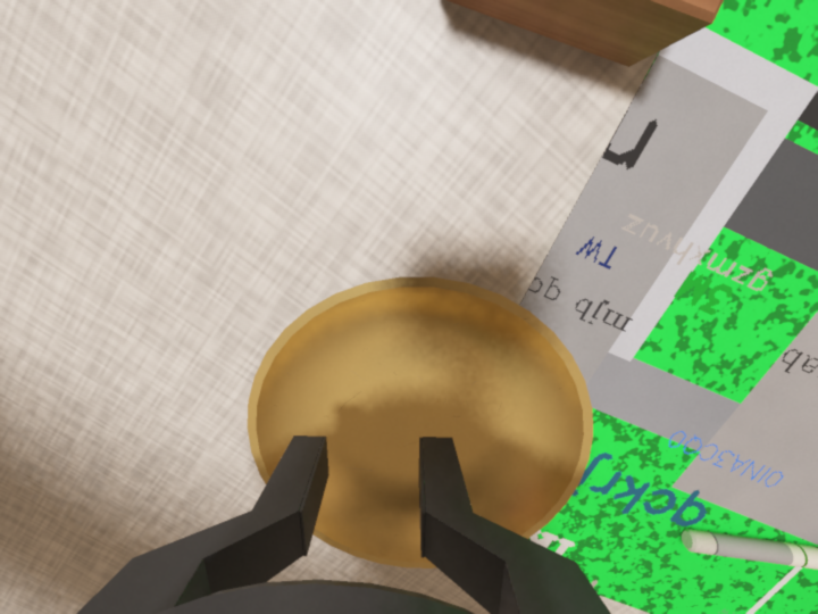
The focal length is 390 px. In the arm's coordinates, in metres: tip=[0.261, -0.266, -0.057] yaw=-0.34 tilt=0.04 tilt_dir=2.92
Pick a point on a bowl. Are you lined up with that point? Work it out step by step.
Bowl: pixel (412, 389)
Where the gripper would land: (386, 387)
Offset right in the picture ≈ 0.010 m
Offset up in the picture ≈ -0.001 m
Picture right, in the arm's axes = (cos(yaw), sin(yaw)) = (cos(-0.34), sin(-0.34)) = (0.943, -0.333)
Picture up, in the arm's axes = (-sin(yaw), cos(yaw)) = (0.333, 0.943)
Move = offset right · picture right + offset up · picture up = 0.010 · (0.943, -0.333) + (-0.001) · (0.333, 0.943) = (0.009, -0.004) m
Target = tip + move = (0.261, -0.266) + (0.009, -0.004) = (0.270, -0.270) m
Distance to move = √(0.009² + (-0.004)²) = 0.010 m
Lined up (within 0.02 m)? 0.010 < 0.02, so yes
